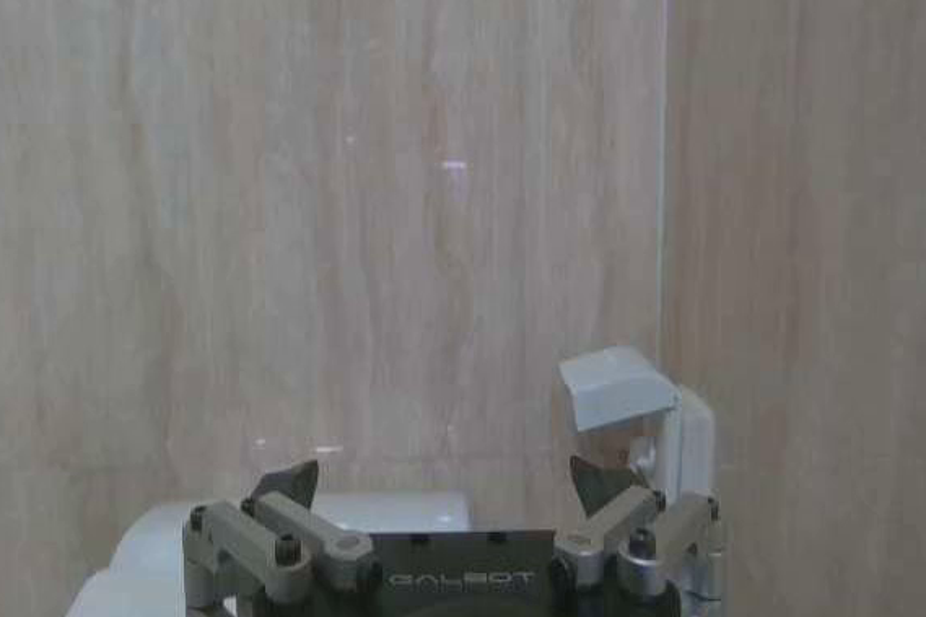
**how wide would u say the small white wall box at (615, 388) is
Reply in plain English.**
The breadth of the small white wall box at (615, 388) is about 10.0 cm.

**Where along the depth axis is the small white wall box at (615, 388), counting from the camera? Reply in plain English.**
Seen from the camera, the small white wall box at (615, 388) lies at a depth of 57.8 cm.

